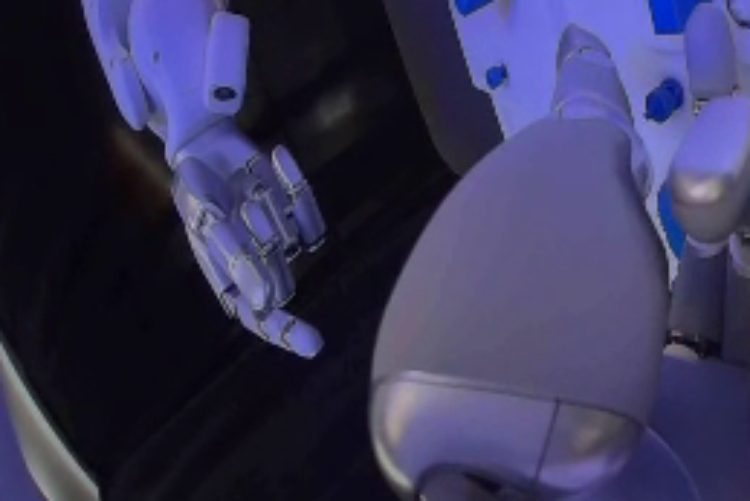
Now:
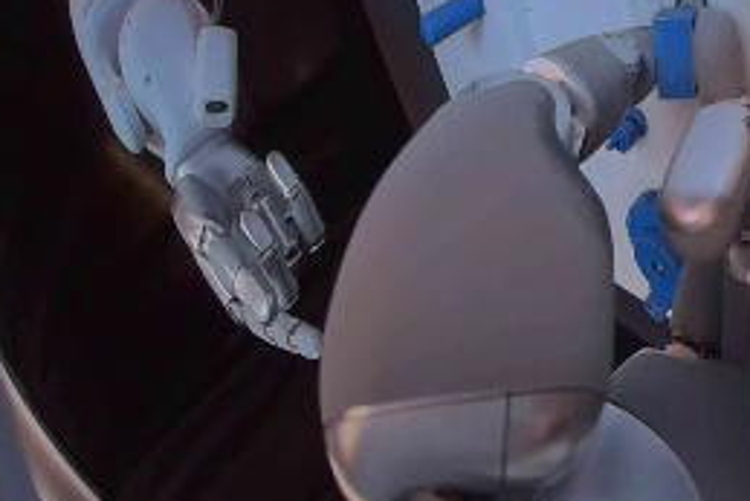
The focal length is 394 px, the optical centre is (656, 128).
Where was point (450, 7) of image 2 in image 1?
out of view
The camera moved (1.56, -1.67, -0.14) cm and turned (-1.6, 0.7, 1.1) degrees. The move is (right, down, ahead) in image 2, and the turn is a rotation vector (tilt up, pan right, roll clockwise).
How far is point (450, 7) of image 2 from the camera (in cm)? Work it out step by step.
Same point in image 1: out of view, so can't triangulate
Depth by eye: about 20.2 cm
